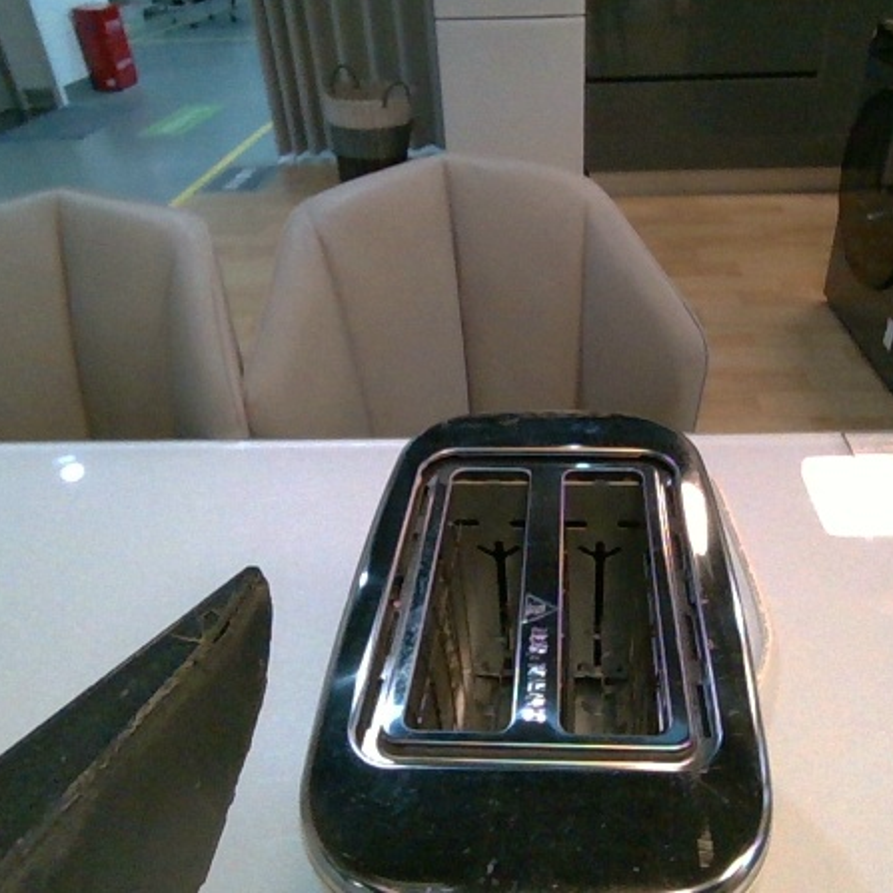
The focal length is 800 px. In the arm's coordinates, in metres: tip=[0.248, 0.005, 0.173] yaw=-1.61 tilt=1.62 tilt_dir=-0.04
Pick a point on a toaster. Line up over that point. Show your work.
Toaster: pixel (538, 776)
Spot straight below the gripper: below the image
Error right in the image ≈ -0.010 m
Error up in the image ≈ 0.086 m
Image right, in the arm's axes = (cos(yaw), sin(yaw)) = (cos(-1.61), sin(-1.61)) = (-0.039, -0.999)
Image up, in the arm's axes = (-sin(yaw), cos(yaw)) = (0.999, -0.039)
Move = error right · image right + error up · image up = -0.010 · (-0.039, -0.999) + 0.086 · (0.999, -0.039) = (0.086, 0.007) m
Goal = tip + move = (0.248, 0.005) + (0.086, 0.007) = (0.334, 0.012) m
Distance to move = √(0.086² + 0.007²) = 0.086 m
Lined up to begin with (within 0.02 m)? 0.086 ≥ 0.02, so no
